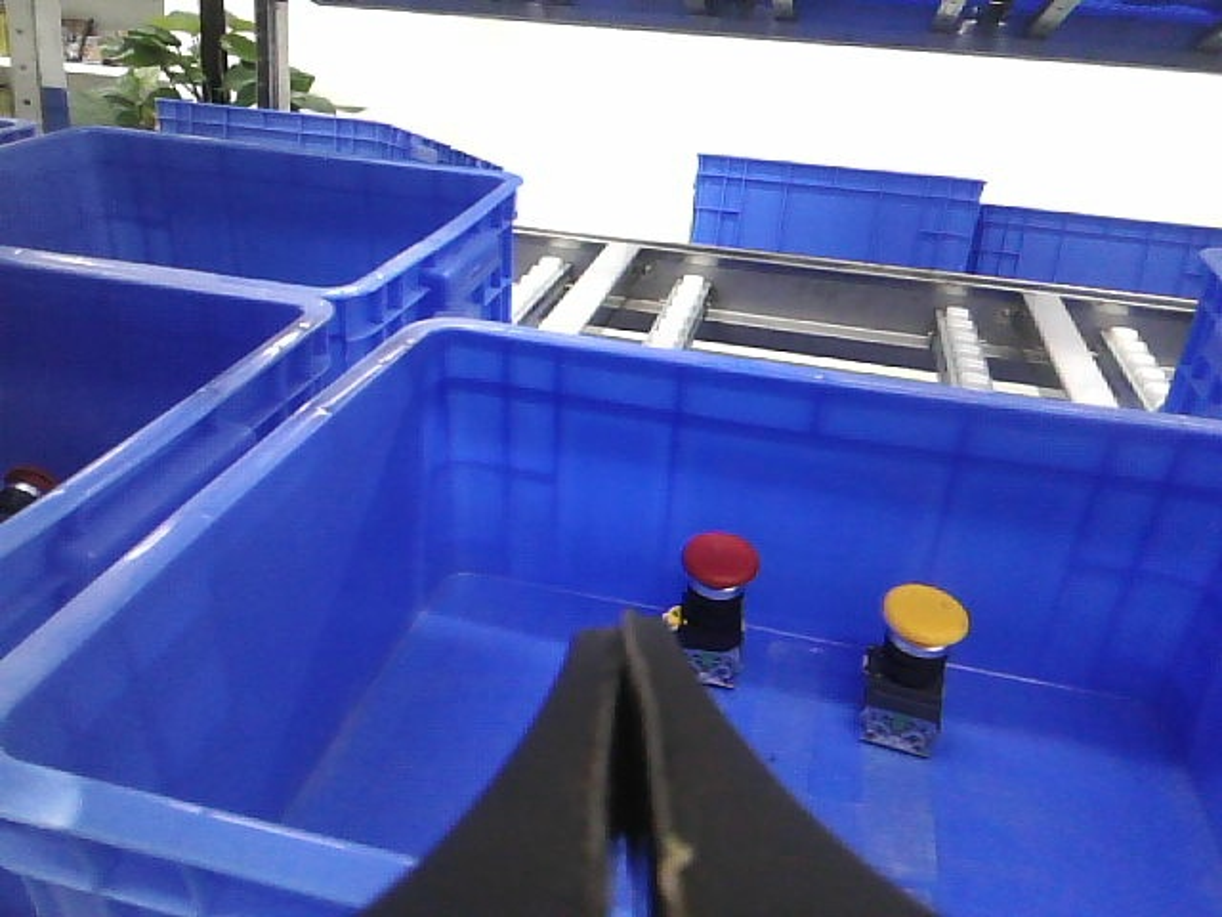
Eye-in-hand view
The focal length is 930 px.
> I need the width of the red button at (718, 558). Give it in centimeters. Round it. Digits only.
4
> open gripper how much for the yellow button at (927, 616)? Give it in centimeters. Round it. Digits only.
4
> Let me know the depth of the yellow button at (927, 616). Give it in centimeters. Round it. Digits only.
42
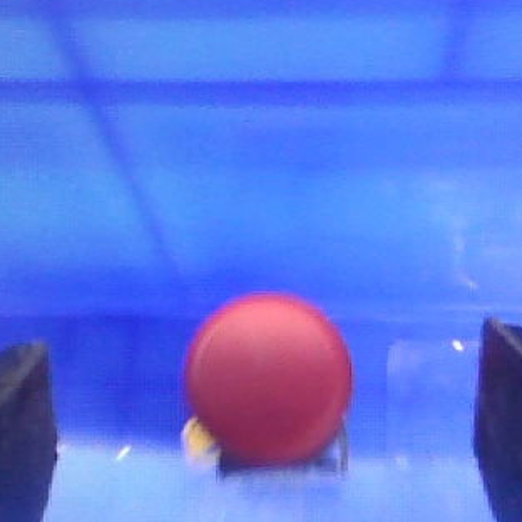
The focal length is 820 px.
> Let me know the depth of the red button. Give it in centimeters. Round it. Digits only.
18
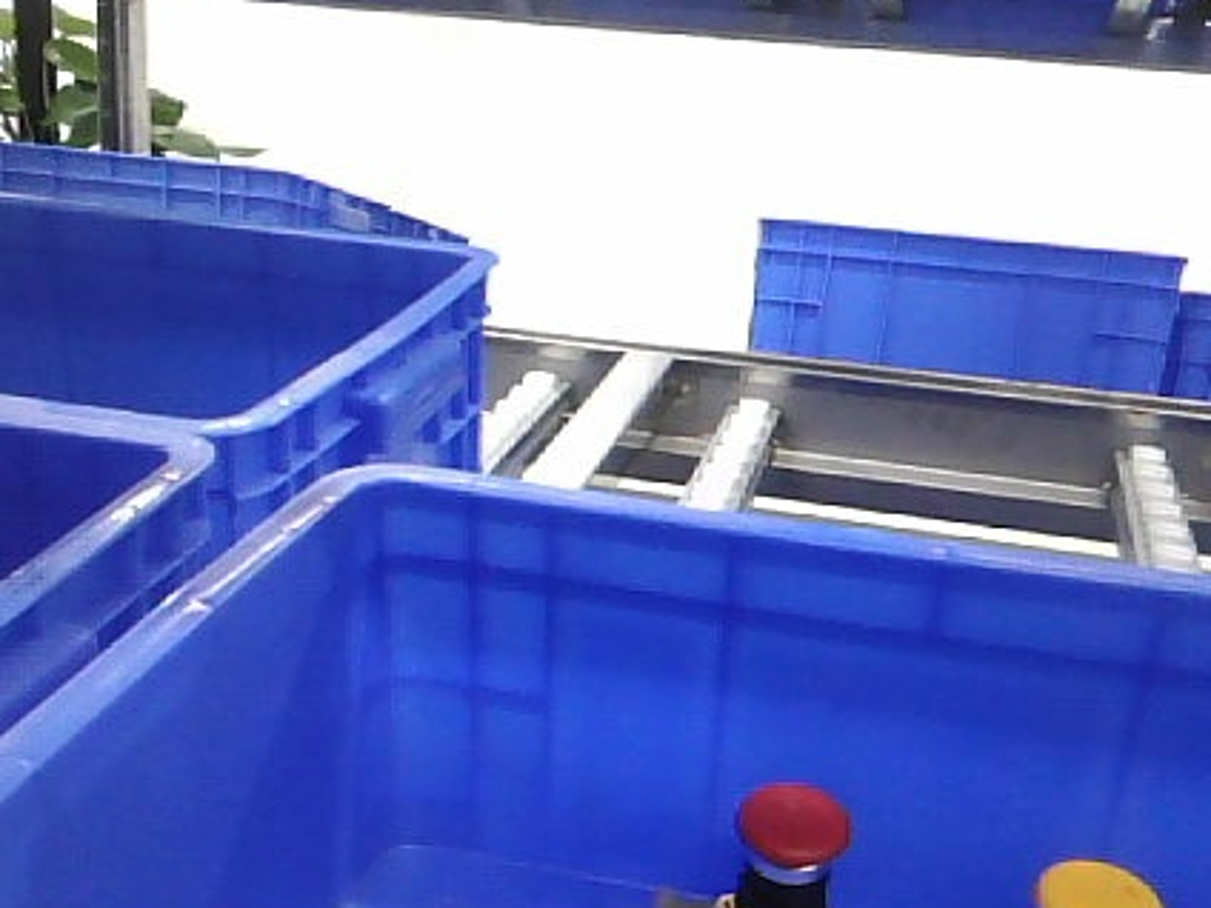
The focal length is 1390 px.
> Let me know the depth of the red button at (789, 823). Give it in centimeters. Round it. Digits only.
45
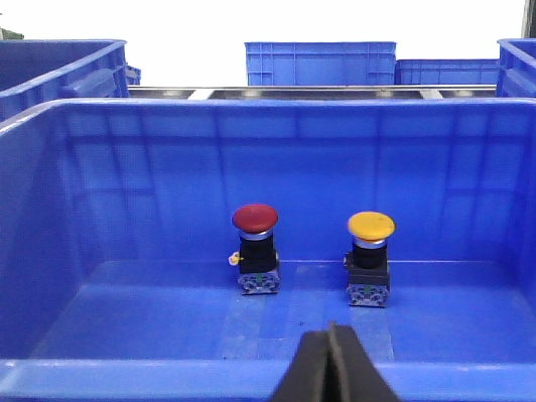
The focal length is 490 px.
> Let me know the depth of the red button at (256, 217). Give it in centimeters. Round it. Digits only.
41
